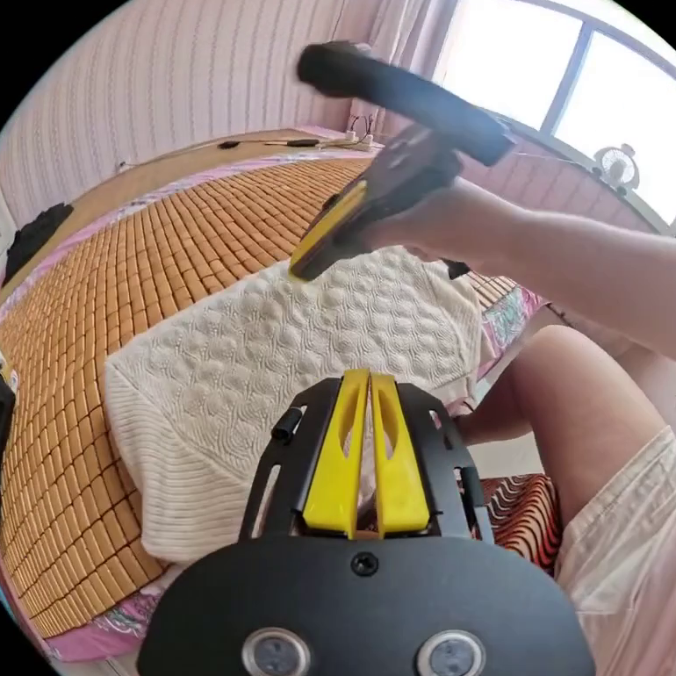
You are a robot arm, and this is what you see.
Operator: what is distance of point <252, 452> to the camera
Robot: roughly 0.213 m
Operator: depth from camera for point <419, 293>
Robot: roughly 0.335 m
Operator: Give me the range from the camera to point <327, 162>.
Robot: roughly 0.879 m
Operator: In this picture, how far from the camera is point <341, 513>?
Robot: roughly 0.057 m
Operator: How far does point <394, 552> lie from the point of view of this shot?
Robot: roughly 0.041 m
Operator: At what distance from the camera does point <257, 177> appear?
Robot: roughly 0.725 m
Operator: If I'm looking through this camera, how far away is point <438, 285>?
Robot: roughly 0.342 m
